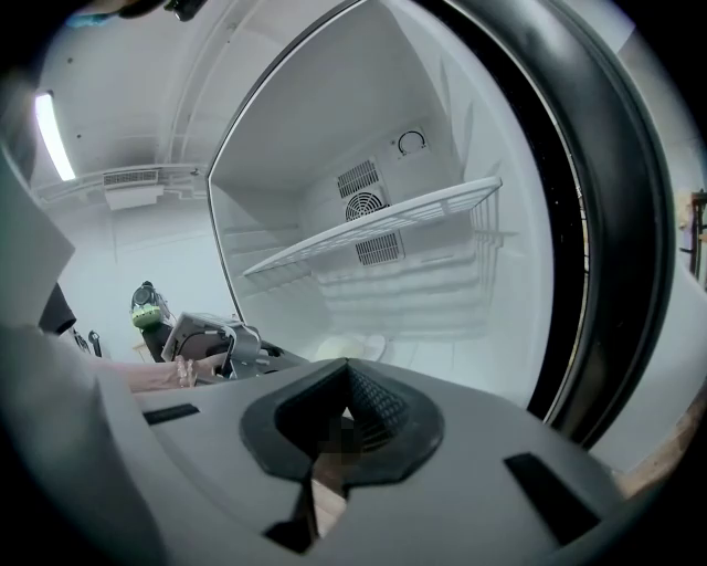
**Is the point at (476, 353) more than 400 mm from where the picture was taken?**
No

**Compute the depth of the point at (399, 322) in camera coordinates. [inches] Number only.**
13.4

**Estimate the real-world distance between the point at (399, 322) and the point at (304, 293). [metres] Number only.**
0.227

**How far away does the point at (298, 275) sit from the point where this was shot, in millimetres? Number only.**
383

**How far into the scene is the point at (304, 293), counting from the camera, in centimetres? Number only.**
38.9

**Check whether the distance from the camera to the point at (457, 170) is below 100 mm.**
No

